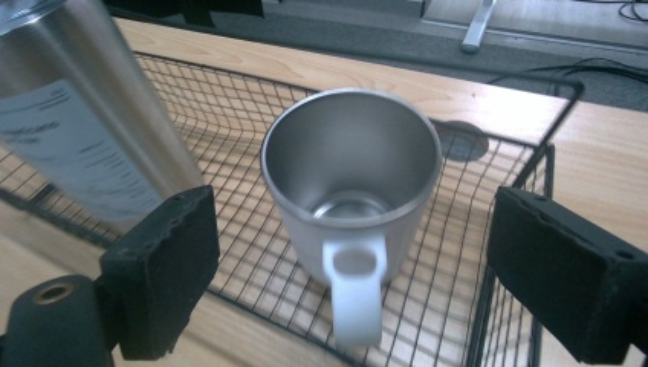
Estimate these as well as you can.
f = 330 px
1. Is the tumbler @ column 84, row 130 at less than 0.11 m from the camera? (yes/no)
No.
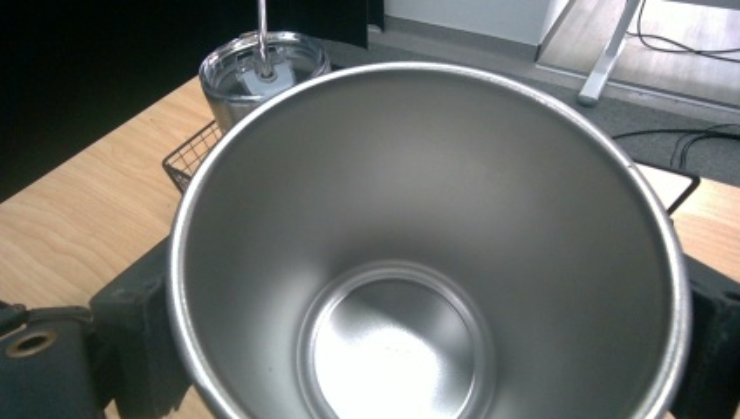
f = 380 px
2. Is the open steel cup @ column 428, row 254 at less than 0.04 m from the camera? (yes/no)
No.
